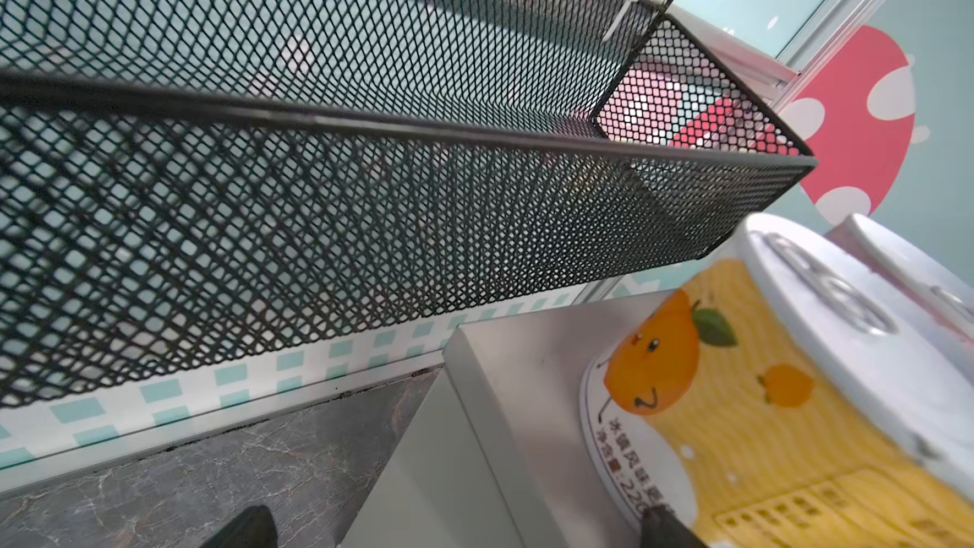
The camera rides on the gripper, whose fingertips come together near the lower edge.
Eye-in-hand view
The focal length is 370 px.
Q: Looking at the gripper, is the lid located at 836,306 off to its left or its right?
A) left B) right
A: B
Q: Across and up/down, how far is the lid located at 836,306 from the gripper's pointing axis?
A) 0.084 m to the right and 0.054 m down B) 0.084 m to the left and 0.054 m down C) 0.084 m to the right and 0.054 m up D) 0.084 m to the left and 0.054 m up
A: C
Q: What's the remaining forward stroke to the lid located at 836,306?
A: 0.010 m
